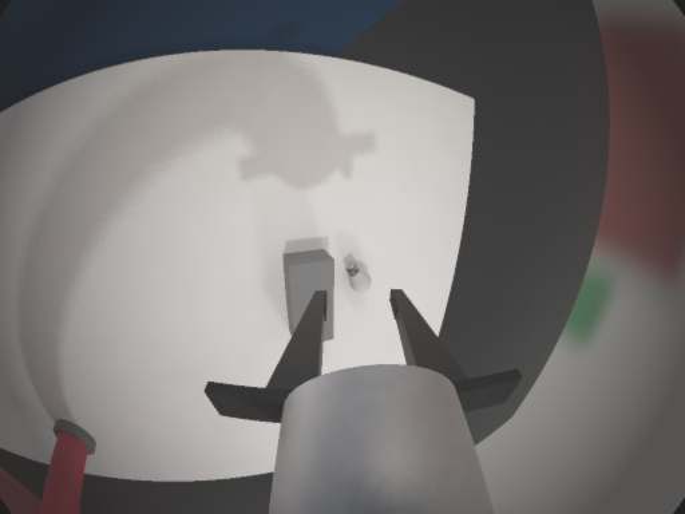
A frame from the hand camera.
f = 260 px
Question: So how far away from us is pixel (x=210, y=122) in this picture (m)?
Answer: 0.187 metres

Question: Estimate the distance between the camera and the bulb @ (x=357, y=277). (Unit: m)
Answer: 0.279 metres

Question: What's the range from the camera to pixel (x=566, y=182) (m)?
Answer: 1.671 metres

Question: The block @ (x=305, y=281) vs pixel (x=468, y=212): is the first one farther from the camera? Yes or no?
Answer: no

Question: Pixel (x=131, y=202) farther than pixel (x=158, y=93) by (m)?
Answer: 0.024 metres

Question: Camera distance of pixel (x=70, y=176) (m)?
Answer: 0.140 metres

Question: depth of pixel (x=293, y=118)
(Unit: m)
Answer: 0.214 metres

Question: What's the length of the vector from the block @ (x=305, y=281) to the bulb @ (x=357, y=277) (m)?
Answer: 0.063 metres

